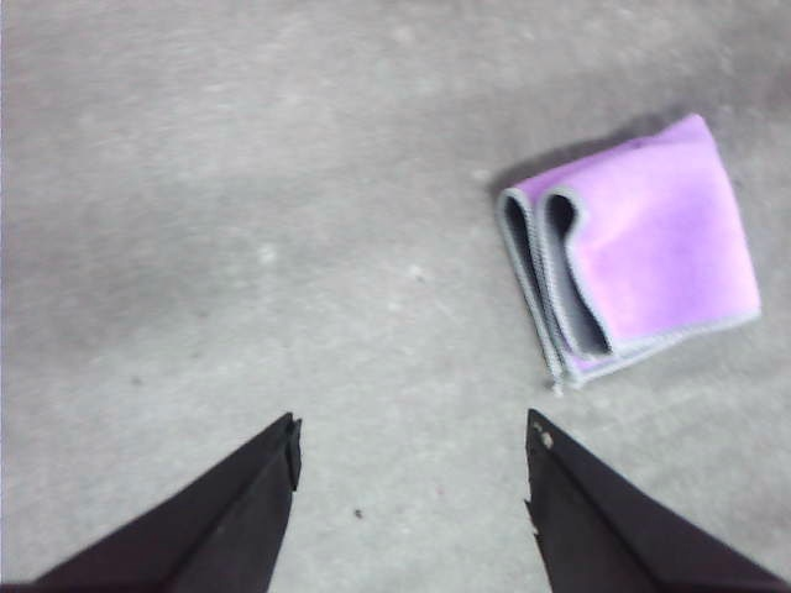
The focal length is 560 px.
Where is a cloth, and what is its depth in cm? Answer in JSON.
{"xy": [624, 237], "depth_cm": 31.4}
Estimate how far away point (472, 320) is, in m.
0.31
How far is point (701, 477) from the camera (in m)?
0.33
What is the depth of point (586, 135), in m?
0.34
